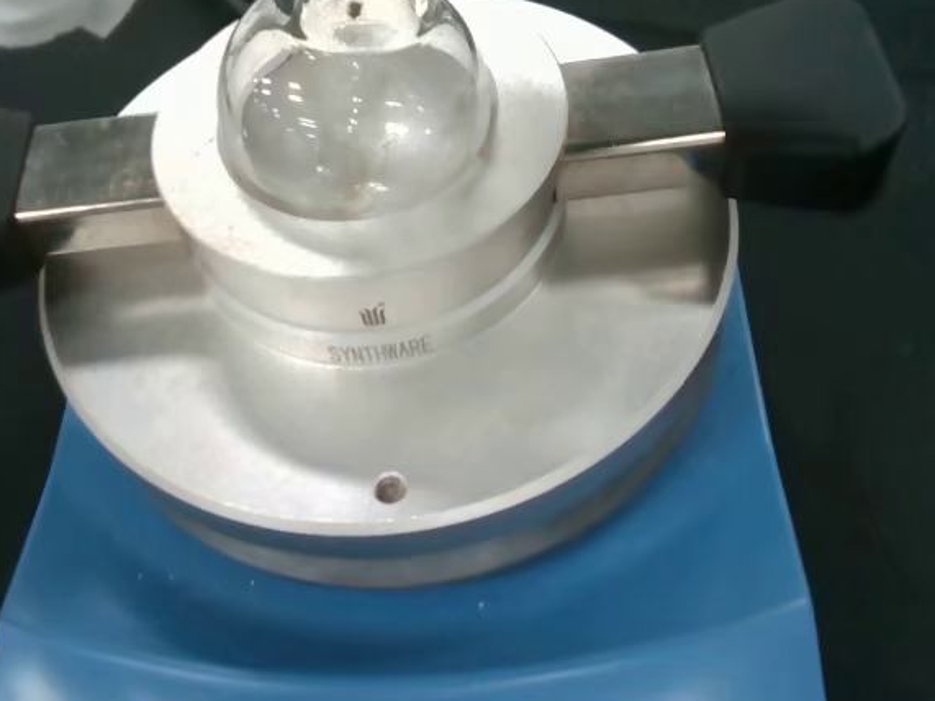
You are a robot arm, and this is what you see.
1. need width of the flat metal bar at (632, 99)
I need it in centimetres. Use a full sentence.
A grasp on the flat metal bar at (632, 99) requires a jaw opening of about 2.7 centimetres.
2. What depth would a depth sensor at the camera report for the flat metal bar at (632, 99), in centimetres? Use a full sentence.
The camera sees the flat metal bar at (632, 99) at a depth of 18.6 centimetres.
